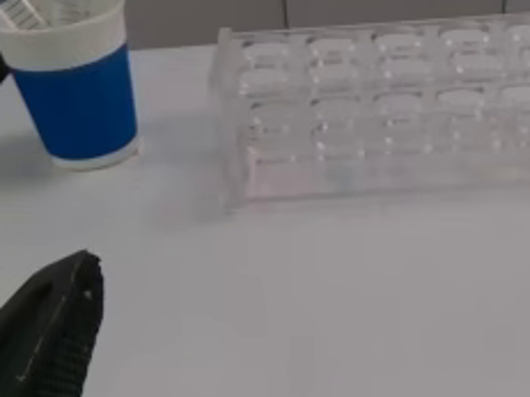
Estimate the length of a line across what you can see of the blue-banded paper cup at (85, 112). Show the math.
Physical size ≈ 8.8 cm
Endpoints: (59, 26), (102, 166)
Size in the image = √((102 − 59)² + (166 − 26)²) = 146 px
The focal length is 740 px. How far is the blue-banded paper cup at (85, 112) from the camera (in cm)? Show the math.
Depth = focal length × physical size ÷ size in the image = 740 × 8.8 ÷ 146 = 44.6 cm
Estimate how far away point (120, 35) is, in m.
0.421
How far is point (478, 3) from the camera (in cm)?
133.6
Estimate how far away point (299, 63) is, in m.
0.398
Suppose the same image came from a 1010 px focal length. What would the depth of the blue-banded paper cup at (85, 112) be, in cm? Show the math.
Depth = focal length × physical size ÷ size in the image = 1010 × 8.8 ÷ 146 = 60.9 cm
